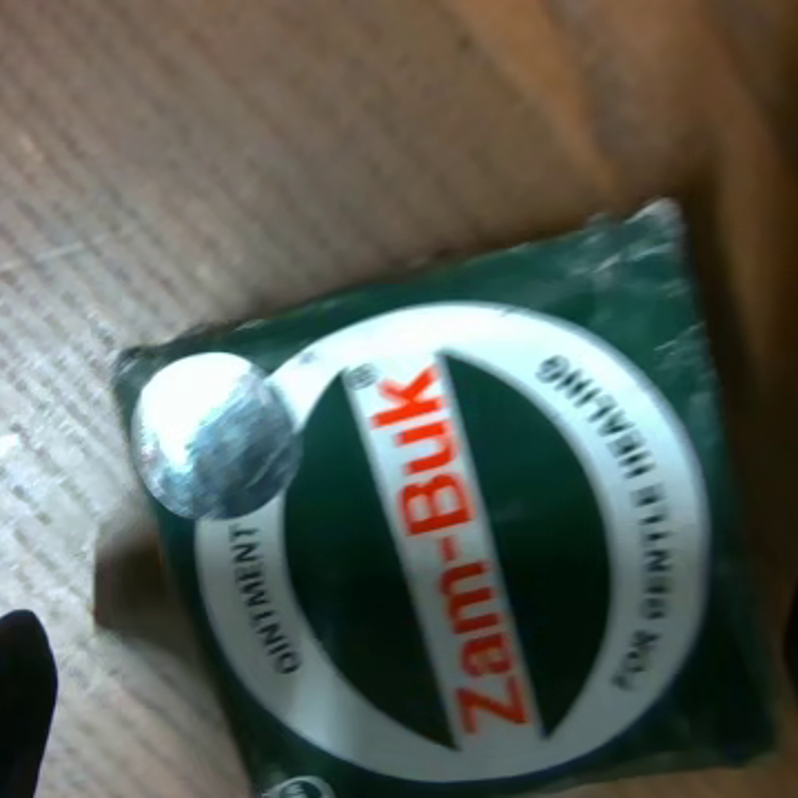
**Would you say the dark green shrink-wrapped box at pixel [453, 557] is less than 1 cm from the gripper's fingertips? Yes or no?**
no

